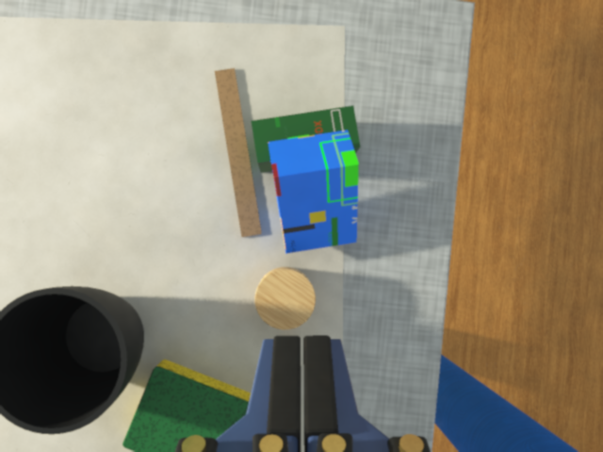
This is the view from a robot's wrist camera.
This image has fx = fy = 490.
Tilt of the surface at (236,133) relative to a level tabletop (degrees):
0°
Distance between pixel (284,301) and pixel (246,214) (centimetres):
7.7 cm
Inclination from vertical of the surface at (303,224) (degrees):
39°
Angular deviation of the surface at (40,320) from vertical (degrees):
11°
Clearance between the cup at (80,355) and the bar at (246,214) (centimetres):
9.6 cm
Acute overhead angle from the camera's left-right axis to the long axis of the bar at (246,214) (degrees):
81°
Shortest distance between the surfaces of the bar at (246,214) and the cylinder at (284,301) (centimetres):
3.0 cm
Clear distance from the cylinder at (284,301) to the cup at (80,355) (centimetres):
8.2 cm
